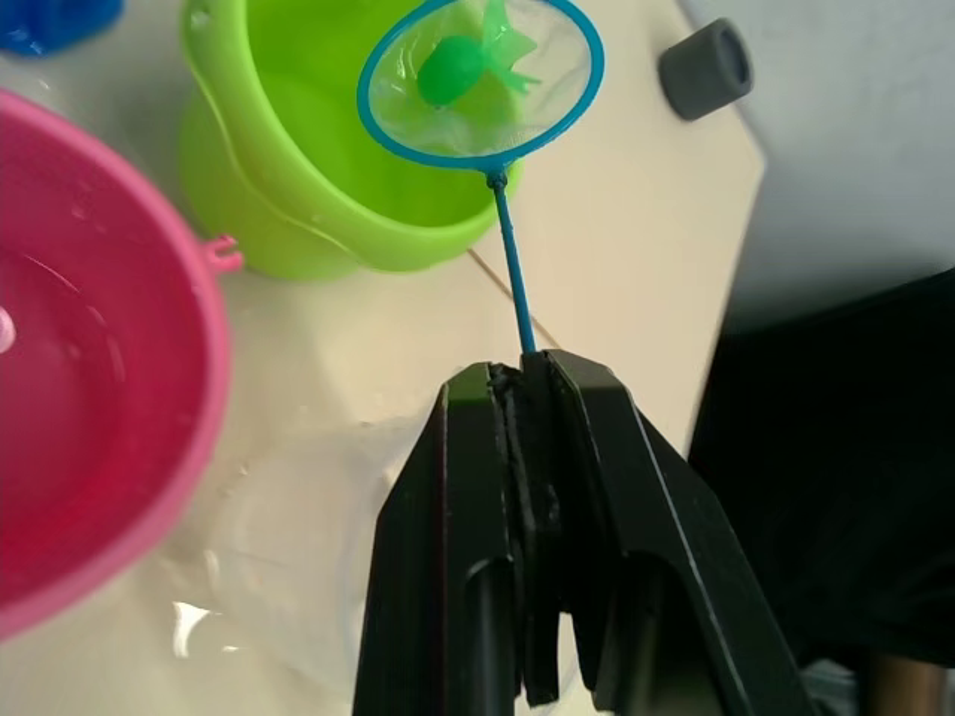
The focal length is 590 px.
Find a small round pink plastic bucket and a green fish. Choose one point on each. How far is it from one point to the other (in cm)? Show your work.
Small round pink plastic bucket: pixel (114, 342), depth ≈ 18.2 cm
Green fish: pixel (458, 60), depth ≈ 17.8 cm
Difference across the image ≈ 13.9 cm
Depth difference = 18.2 - 17.8 = 0.4 cm
Straight-line distance = √(difference across the image² + depth difference²) = √(13.9² + 0.4²) = 13.9 cm
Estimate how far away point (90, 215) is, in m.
0.15
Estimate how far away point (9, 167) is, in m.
0.13
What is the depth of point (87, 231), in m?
0.15
